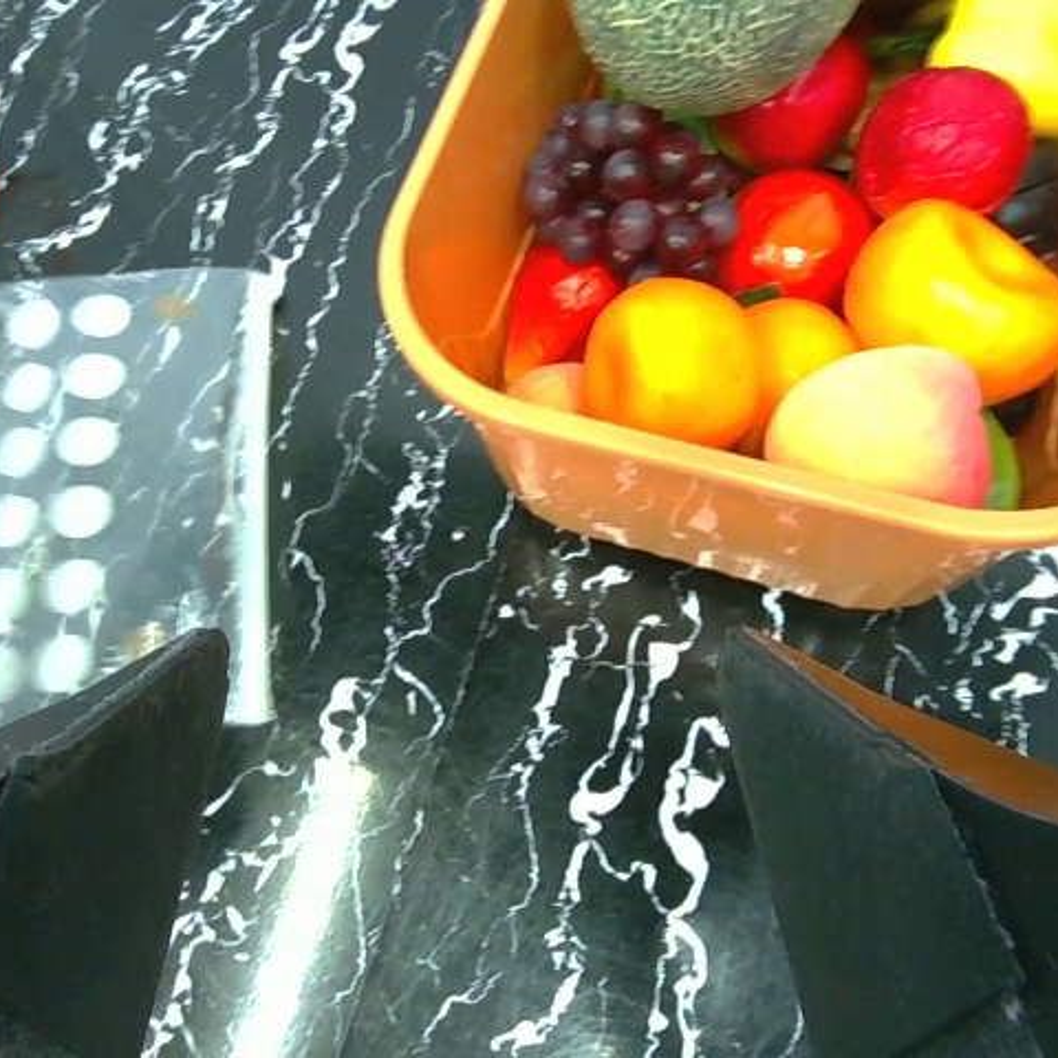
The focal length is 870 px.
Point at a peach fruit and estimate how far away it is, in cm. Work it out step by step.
Position in the image: (876, 424)
Edge pixels: (788, 392), (988, 436)
Span in the image = sqrt((988 - 788)**2 + (436 - 392)**2) = 205 px
Actual span ~ 6.6 cm
Depth = focal length * actual span / span in the image = 870 * 6.6 / 205 = 28.0 cm
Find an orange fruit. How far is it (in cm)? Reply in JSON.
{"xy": [671, 360], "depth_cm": 31.3}
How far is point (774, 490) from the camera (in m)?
0.26
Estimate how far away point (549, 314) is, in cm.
40.5
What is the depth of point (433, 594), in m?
0.45
